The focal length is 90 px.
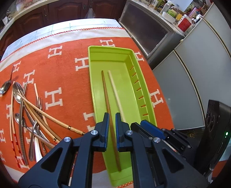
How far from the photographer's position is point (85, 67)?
0.712ft

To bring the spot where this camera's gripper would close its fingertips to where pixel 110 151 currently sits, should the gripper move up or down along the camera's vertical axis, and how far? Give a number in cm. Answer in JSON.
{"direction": "down", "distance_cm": 9.4}

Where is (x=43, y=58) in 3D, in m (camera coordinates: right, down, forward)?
(-0.211, -0.101, 0.194)

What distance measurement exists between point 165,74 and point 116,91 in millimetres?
536

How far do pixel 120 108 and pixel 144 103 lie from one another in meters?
0.055

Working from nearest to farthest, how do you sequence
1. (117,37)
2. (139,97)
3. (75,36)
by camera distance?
1. (139,97)
2. (75,36)
3. (117,37)

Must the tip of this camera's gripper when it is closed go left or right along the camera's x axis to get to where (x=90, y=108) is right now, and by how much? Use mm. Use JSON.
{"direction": "left", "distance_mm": 48}

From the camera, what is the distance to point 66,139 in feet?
0.217

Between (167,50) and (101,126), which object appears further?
(167,50)

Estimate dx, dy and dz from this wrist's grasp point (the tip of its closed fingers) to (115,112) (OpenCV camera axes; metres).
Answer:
(0.005, 0.011, 0.063)

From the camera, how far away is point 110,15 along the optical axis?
0.706 m

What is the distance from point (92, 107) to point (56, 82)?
10.9 centimetres

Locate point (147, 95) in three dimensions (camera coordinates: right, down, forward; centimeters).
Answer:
(7.3, 0.9, 18.1)

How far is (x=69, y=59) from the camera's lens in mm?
214

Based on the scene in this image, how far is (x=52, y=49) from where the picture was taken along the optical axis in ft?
0.694

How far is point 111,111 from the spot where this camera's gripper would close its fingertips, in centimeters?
6.2

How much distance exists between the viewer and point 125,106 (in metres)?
0.205

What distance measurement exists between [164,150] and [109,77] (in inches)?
7.69

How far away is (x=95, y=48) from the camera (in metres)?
0.191

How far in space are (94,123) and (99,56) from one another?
161 millimetres

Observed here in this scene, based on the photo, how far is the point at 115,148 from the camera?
0.538ft

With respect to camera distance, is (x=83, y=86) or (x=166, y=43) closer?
(x=83, y=86)

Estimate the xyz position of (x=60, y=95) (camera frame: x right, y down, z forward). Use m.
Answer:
(-0.119, 0.009, 0.177)

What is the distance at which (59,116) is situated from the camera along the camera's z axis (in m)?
0.161

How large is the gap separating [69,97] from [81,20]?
1.255 ft

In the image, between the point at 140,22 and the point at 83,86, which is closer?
the point at 83,86

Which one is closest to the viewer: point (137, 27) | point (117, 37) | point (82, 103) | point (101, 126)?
point (101, 126)
